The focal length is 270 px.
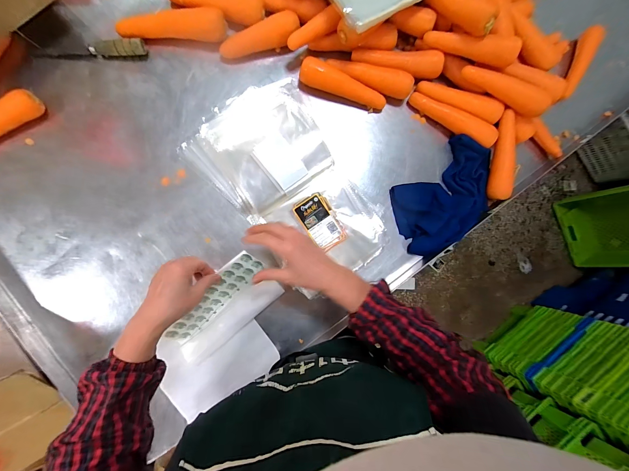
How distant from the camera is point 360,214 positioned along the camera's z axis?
54.9 cm

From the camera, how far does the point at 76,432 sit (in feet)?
0.95

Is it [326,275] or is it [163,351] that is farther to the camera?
[163,351]

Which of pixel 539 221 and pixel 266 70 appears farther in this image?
pixel 539 221

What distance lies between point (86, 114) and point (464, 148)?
30.28 inches

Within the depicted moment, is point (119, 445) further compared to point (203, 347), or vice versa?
point (203, 347)

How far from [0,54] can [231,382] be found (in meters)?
0.74

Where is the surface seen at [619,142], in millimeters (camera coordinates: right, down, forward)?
(2013, -615, 1753)

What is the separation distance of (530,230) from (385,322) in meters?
2.30

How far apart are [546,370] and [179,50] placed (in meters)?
1.85

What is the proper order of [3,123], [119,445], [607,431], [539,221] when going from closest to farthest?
1. [119,445]
2. [3,123]
3. [607,431]
4. [539,221]

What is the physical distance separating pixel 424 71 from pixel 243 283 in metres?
0.58

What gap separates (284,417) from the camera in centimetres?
27.6

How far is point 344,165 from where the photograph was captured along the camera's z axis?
55.6 cm

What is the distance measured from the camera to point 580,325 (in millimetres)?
1717

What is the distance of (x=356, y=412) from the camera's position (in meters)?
0.27

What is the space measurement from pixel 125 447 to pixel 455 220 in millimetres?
639

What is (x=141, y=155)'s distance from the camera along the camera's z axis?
520 mm

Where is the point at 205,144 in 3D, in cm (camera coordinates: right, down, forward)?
(-21.4, -17.9, 52.1)

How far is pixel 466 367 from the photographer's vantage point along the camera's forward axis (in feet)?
1.07

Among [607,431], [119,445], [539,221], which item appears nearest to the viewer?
[119,445]

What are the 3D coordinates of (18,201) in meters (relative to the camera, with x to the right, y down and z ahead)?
(-0.541, -0.063, 0.485)

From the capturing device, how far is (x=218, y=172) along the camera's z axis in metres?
0.52
